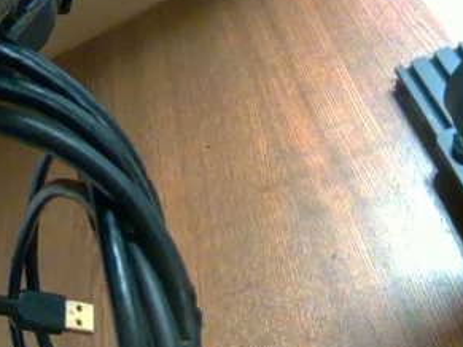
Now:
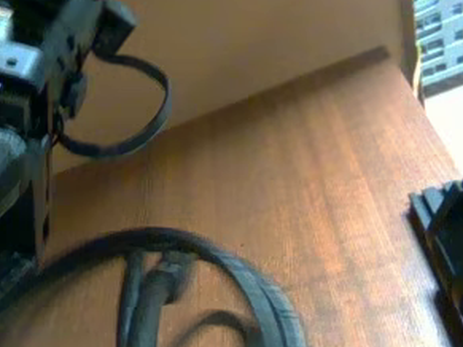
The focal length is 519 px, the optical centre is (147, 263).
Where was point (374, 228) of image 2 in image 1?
[357, 112]
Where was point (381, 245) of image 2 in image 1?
[367, 130]
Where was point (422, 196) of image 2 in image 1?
[411, 68]
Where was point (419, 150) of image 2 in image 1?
[400, 19]
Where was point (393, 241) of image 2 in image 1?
[381, 123]
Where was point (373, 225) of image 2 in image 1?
[355, 108]
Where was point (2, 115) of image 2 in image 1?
moved
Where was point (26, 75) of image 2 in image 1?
out of view
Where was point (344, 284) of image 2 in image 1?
[329, 177]
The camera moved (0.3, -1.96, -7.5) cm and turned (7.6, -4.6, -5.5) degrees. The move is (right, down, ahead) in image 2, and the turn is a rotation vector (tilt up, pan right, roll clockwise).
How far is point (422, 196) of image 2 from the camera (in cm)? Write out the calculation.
In image 1: (411, 68)
Lens distortion: small
Corrected for the turn = (411, 68) rotated by (-7.6, 4.6, 5.5) degrees = (469, 164)
Shift in x = 469 - 422 = 47 px
Pixels from centre = 469 - 147 = 322 px
Depth = (focal length * move right - pixels from centre * move ahead) / shift = (519 * 0.3 - 322 * (-7.5)) / 47 = (155.7 - (-2415)) / 47 = 2570.7 / 47 = 54.7 cm
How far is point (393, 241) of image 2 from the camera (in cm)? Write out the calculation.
In image 1: (381, 123)
Lens distortion: small
Corrected for the turn = (381, 123) rotated by (-7.6, 4.6, 5.5) degrees = (436, 216)
Shift in x = 436 - 393 = 43 px
Pixels from centre = 436 - 147 = 289 px
Depth = (focal length * move right - pixels from centre * move ahead) / shift = (519 * 0.3 - 289 * (-7.5)) / 43 = (155.7 - (-2167.5)) / 43 = 2323.2 / 43 = 54.0 cm
